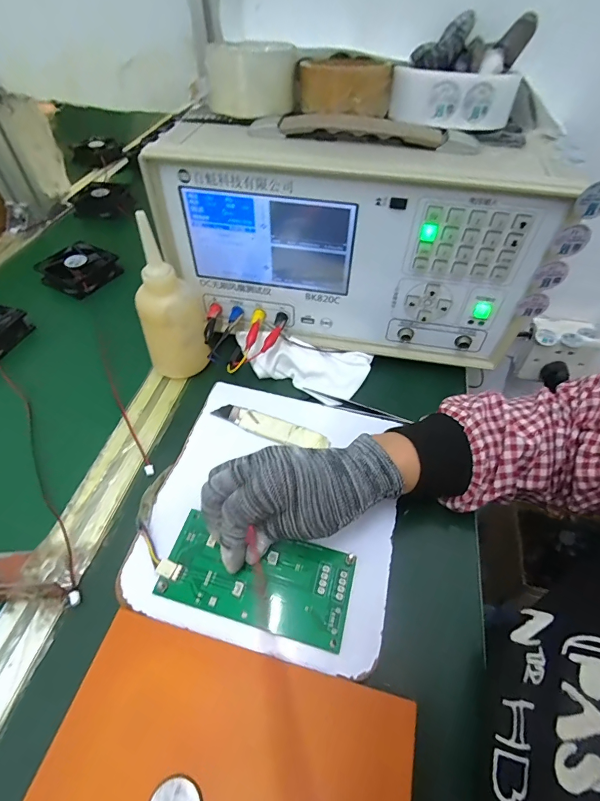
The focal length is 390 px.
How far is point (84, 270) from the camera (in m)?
0.53
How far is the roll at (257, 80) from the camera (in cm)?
37.0
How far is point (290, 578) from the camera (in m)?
0.28
